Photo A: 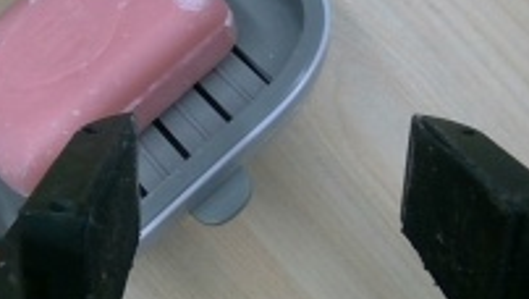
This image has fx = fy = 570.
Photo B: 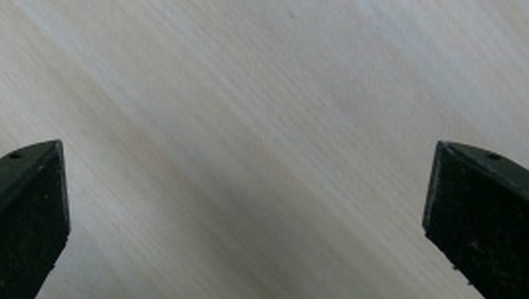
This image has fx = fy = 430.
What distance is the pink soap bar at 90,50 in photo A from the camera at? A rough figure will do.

Approximately 157 millimeters.

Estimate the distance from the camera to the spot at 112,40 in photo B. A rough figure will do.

Approximately 140 millimeters.

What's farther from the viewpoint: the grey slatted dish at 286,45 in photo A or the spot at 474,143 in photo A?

The grey slatted dish at 286,45 in photo A.

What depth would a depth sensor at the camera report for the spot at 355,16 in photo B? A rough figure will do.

Approximately 152 millimeters.

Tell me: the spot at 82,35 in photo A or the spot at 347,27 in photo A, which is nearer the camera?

The spot at 82,35 in photo A.

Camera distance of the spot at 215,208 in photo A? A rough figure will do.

Approximately 174 millimeters.

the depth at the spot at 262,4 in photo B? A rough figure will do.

Approximately 147 millimeters.

